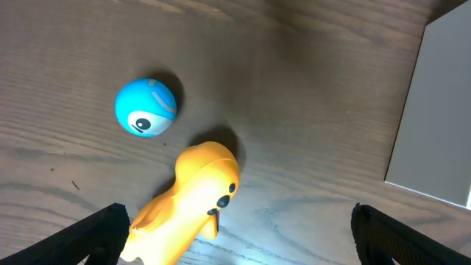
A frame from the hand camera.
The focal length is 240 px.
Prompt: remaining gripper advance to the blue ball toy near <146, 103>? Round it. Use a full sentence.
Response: For the fingertips to be even with the blue ball toy near <146, 103>, the arm must advance 14 cm.

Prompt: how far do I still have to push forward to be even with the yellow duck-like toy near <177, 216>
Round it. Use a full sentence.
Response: Along where the gripper points, the separation between its tips and the yellow duck-like toy near <177, 216> is 9 cm.

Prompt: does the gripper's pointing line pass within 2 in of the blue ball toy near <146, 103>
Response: Nope.

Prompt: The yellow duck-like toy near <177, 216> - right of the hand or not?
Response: Nope.

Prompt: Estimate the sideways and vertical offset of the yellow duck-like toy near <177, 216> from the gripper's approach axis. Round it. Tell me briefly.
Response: Go 5 cm left and 9 cm down.

